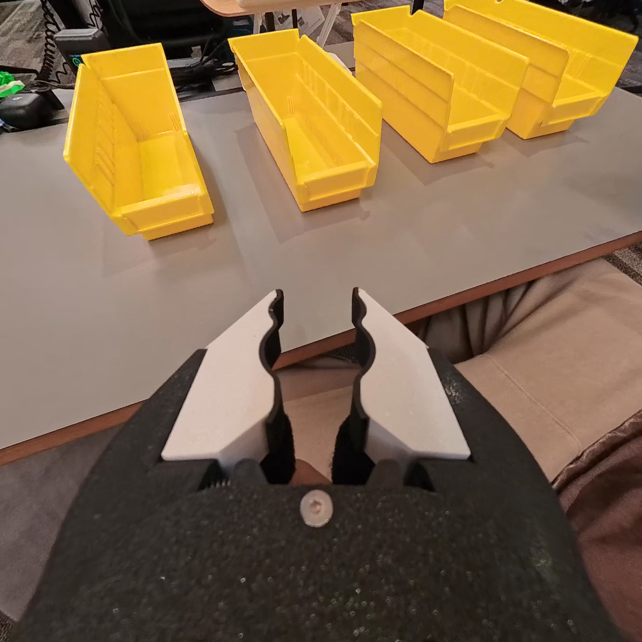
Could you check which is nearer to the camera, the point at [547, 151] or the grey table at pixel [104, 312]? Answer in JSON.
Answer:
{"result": "grey table at pixel [104, 312]"}
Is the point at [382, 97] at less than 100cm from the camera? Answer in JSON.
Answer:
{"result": true}
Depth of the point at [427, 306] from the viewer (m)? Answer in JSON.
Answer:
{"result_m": 0.27}
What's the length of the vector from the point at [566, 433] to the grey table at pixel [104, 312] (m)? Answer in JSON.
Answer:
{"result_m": 0.44}
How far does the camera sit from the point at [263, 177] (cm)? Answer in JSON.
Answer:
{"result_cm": 38}
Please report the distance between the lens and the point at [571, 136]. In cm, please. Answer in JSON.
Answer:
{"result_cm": 41}
